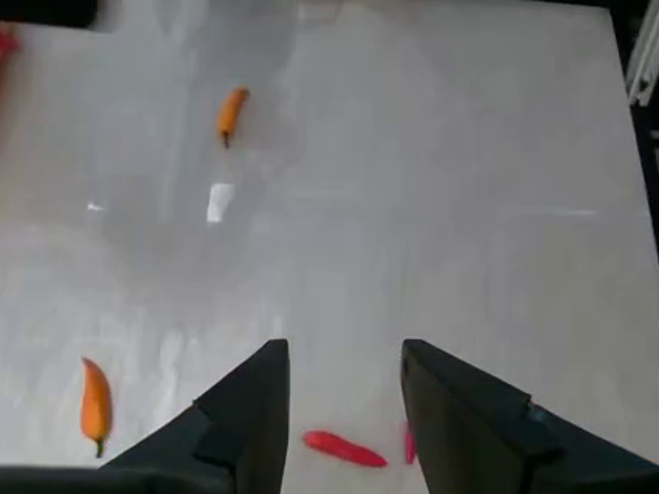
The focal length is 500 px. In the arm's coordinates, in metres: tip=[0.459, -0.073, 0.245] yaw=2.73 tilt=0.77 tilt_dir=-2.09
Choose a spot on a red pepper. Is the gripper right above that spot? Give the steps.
Red pepper: at (343, 451)
Going straight down, the gripper lands at: (281, 459)
Gap right in the image ≈ 0.040 m
Gap up in the image ≈ 0.004 m
Image right, in the arm's axes = (cos(yaw), sin(yaw)) = (cos(2.73), sin(2.73)) = (-0.916, 0.400)
Image up, in the arm's axes = (-sin(yaw), cos(yaw)) = (-0.400, -0.916)
Move = gap right · image right + gap up · image up = 0.040 · (-0.916, 0.400) + 0.004 · (-0.400, -0.916) = (-0.038, 0.012) m
Target = tip + move = (0.459, -0.073) + (-0.038, 0.012) = (0.421, -0.061) m
Length of the move = √((-0.038)² + 0.012²) = 0.040 m
Lined up (within 0.02 m)? 0.040 ≥ 0.02, so no
